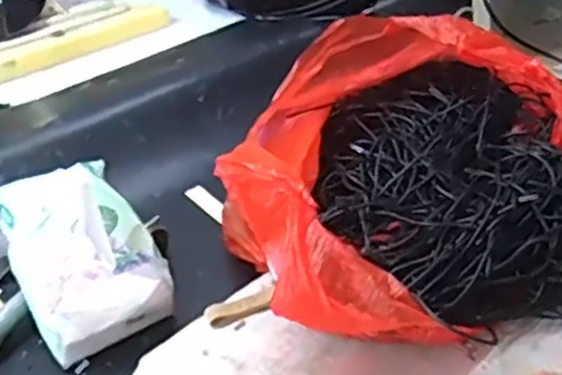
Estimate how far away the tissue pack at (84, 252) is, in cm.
58.2
